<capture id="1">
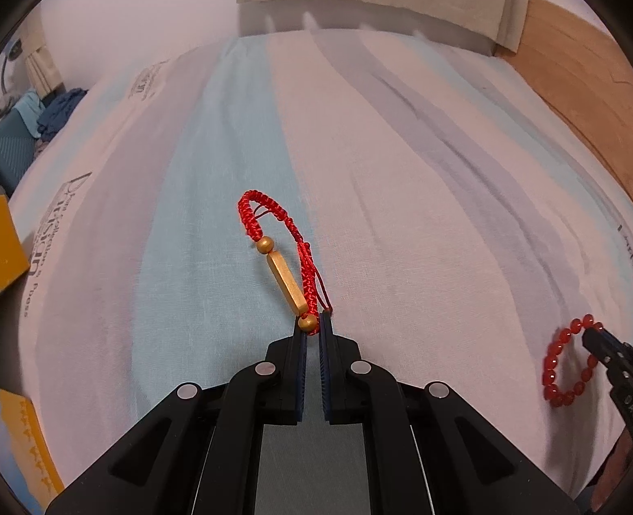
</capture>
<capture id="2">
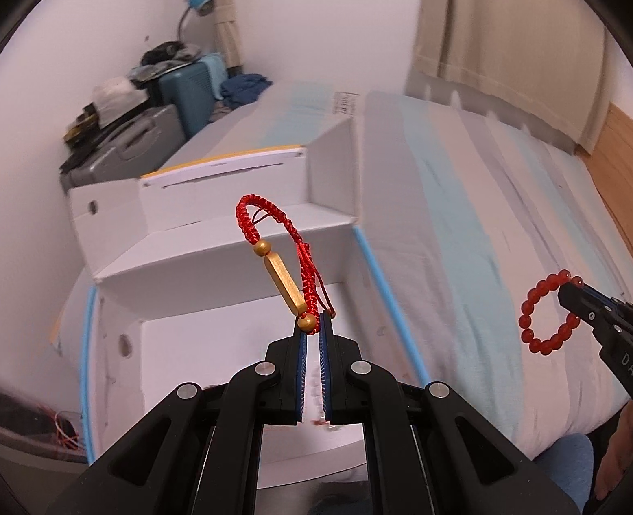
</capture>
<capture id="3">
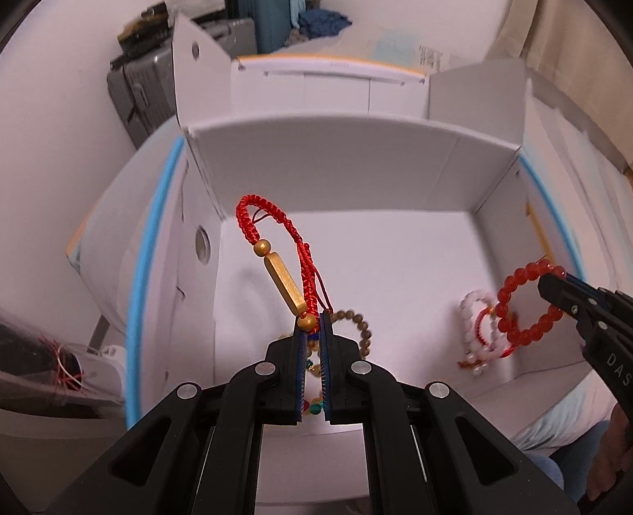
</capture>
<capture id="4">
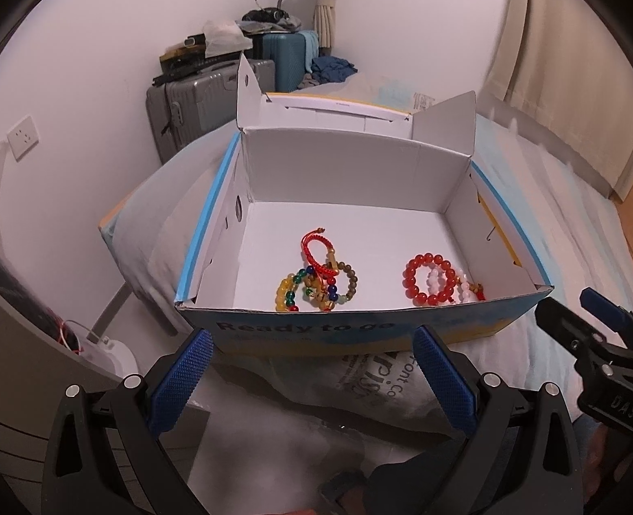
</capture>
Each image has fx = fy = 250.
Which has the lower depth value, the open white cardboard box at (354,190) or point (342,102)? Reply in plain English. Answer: That would be the open white cardboard box at (354,190).
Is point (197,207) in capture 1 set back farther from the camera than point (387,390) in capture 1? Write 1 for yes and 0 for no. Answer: 1
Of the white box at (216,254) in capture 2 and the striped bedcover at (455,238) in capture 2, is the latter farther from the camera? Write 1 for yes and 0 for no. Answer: 1
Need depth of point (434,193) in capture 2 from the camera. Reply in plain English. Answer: 54.2 cm.
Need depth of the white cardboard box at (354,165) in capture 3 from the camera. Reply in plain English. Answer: It's about 21.9 cm away.
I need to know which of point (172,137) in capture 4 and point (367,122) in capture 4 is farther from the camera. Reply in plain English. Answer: Point (172,137) in capture 4 is deeper.
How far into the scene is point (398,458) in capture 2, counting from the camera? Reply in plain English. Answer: Roughly 3.9 cm.
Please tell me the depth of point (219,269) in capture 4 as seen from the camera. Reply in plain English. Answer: I'd estimate 21.8 cm.
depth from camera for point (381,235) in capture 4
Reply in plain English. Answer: About 34.9 cm.
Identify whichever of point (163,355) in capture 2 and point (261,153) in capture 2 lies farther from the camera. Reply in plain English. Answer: My answer is point (261,153) in capture 2.
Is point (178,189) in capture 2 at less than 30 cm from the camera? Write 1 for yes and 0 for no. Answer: 0
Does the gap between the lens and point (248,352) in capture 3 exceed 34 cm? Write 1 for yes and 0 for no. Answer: 0
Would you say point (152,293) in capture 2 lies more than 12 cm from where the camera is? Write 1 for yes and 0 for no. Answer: 1
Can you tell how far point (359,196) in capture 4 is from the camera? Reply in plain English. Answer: Maybe 36.8 cm.
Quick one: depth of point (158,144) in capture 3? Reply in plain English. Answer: Looks like 36.4 cm.
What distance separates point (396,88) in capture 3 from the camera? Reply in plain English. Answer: Maybe 35.0 cm.
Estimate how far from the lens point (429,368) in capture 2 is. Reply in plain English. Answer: It's about 29.2 cm away.
